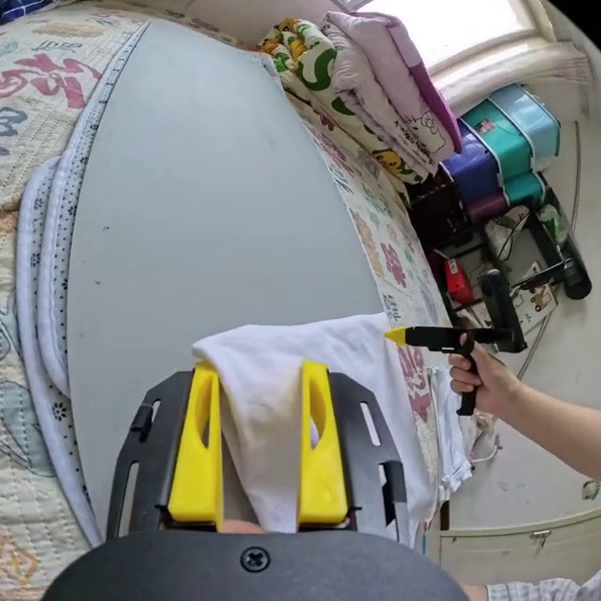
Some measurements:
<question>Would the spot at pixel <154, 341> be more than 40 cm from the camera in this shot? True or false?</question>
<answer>false</answer>
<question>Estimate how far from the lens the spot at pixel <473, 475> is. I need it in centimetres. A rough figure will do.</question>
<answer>184 cm</answer>
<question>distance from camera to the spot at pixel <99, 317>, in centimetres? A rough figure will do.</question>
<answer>15 cm</answer>
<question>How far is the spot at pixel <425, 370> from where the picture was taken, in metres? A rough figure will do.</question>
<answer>0.67 m</answer>
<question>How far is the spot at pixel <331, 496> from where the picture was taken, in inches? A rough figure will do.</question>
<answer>2 in</answer>
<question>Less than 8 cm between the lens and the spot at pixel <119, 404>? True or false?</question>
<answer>false</answer>
